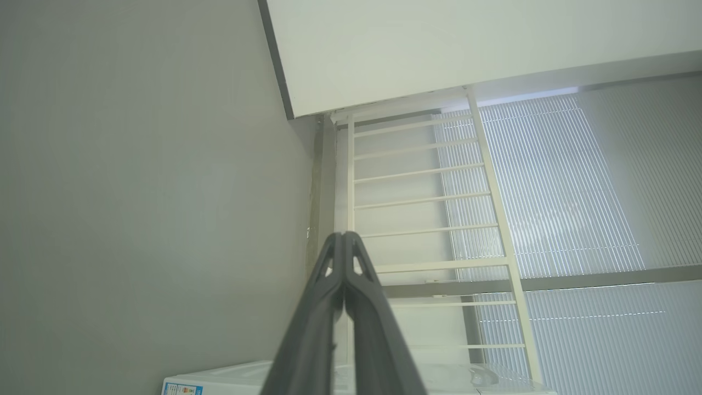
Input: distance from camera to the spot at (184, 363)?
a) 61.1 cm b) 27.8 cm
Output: a) 61.1 cm
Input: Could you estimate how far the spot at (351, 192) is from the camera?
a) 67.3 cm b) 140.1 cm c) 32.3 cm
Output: b) 140.1 cm
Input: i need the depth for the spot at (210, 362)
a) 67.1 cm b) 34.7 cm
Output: a) 67.1 cm
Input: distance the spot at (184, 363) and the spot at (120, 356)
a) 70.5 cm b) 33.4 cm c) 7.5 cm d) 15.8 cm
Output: d) 15.8 cm
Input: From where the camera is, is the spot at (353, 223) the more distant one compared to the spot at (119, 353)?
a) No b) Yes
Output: b) Yes
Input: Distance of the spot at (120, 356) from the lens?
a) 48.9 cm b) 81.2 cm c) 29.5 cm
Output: a) 48.9 cm
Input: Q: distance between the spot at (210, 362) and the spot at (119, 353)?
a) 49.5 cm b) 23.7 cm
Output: b) 23.7 cm
